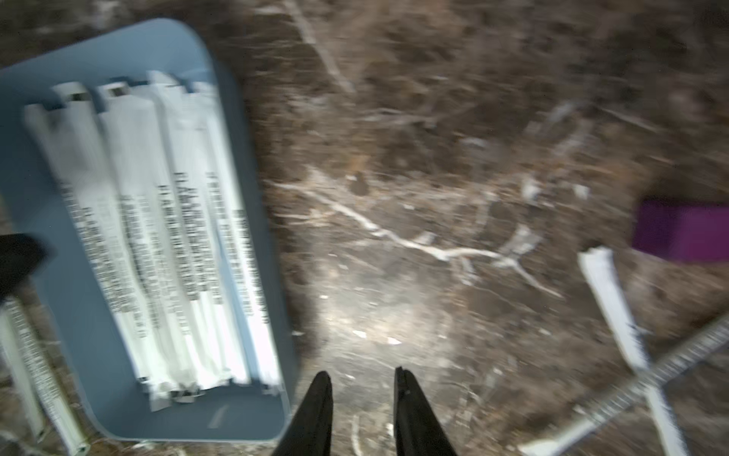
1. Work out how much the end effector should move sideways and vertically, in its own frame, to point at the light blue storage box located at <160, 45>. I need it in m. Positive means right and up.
(-0.125, 0.115)
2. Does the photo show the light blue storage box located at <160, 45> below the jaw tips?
no
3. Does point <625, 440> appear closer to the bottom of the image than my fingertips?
yes
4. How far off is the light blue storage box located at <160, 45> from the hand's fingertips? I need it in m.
0.211
